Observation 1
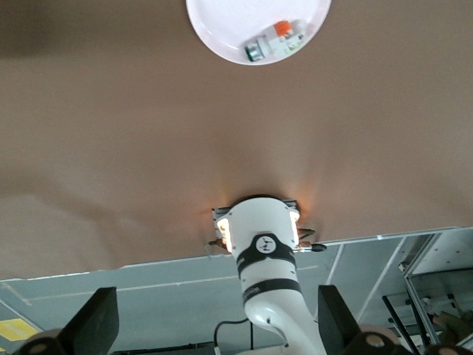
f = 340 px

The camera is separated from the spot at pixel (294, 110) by 579 millimeters.
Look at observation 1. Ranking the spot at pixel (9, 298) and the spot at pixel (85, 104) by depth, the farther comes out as the spot at pixel (9, 298).
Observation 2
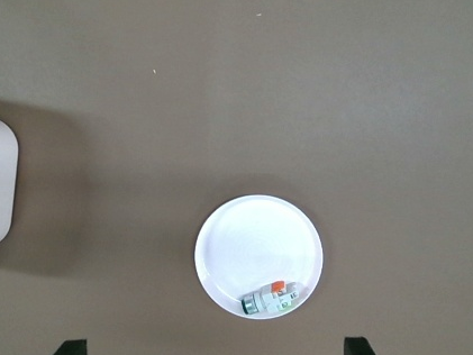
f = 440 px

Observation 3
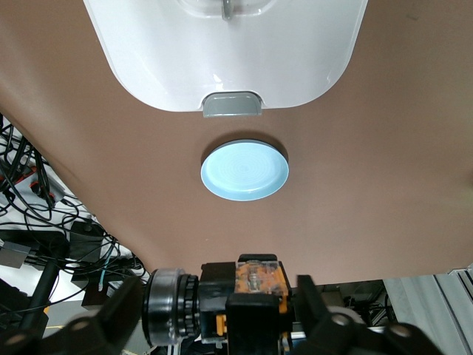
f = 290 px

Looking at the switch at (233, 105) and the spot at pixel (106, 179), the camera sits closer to the switch at (233, 105).
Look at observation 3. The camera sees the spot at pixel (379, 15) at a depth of 389 millimeters.
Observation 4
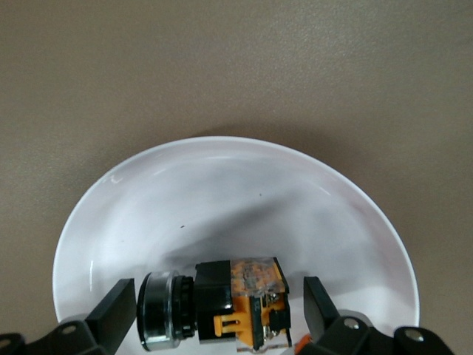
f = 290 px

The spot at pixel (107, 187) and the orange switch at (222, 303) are 77 millimeters apart.
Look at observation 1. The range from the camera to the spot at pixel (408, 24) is 484 millimeters.
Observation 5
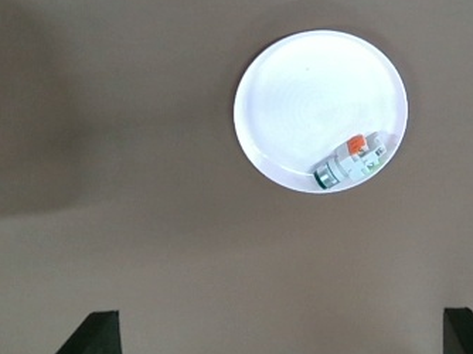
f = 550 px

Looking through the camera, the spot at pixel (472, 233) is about 643 millimeters away.
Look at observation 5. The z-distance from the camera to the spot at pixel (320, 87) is 575 millimeters.
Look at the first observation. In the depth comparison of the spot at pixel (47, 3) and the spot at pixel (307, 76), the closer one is the spot at pixel (47, 3).
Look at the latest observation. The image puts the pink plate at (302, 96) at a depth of 582 millimeters.
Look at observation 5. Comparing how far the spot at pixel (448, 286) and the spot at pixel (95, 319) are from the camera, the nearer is the spot at pixel (95, 319).
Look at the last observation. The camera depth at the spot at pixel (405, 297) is 694 millimeters.
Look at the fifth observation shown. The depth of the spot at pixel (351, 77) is 567 millimeters.
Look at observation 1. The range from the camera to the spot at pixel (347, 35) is 488 millimeters.
